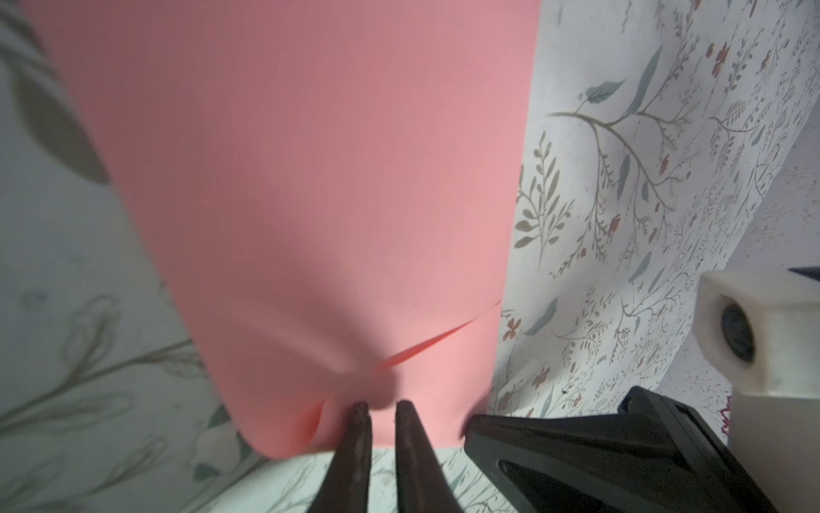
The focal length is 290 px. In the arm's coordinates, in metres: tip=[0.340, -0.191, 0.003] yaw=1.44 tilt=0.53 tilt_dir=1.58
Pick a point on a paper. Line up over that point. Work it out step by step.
Paper: at (310, 199)
Going straight down, the gripper lands at: (377, 410)
Offset right in the image ≈ -0.016 m
Offset up in the image ≈ 0.069 m
Image right, in the arm's axes = (cos(yaw), sin(yaw)) = (cos(1.44), sin(1.44)) = (0.130, 0.991)
Image up, in the arm's axes = (-sin(yaw), cos(yaw)) = (-0.991, 0.130)
Move = offset right × image right + offset up × image up = -0.016 × (0.130, 0.991) + 0.069 × (-0.991, 0.130) = (-0.070, -0.007) m
New position = tip + move = (0.340, -0.191) + (-0.070, -0.007) = (0.270, -0.198) m
Length of the move = √((-0.070)² + (-0.007)²) = 0.070 m
Already lined up (within 0.02 m)? 0.070 ≥ 0.02, so no
